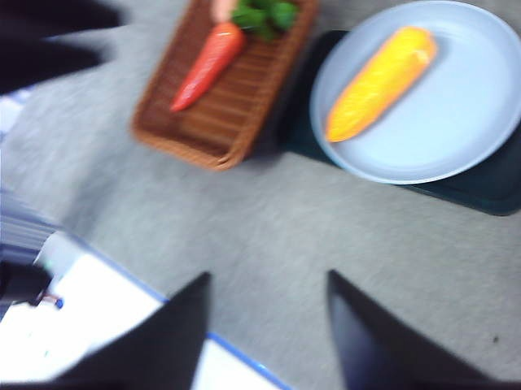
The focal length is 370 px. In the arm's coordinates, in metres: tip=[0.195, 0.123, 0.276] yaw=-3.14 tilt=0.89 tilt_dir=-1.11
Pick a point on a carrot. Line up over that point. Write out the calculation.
Carrot: at (207, 65)
Going straight down, the gripper lands at: (402, 326)
Offset right in the image: about -0.188 m
Offset up in the image: about 0.320 m
Image right, in the arm's axes = (cos(yaw), sin(yaw)) = (cos(-3.14), sin(-3.14)) = (-1.000, -0.002)
Image up, in the arm's axes = (-sin(yaw), cos(yaw)) = (0.002, -1.000)
Move = offset right * image right + offset up * image up = -0.188 * (-1.000, -0.002) + 0.320 * (0.002, -1.000) = (0.189, -0.320) m
New position = tip + move = (0.195, 0.123) + (0.189, -0.320) = (0.384, -0.197) m
Distance to move = sqrt(0.189^2 + (-0.320)^2) = 0.372 m
Lined up before the move (within 0.02 m)? 0.372 >= 0.02, so no
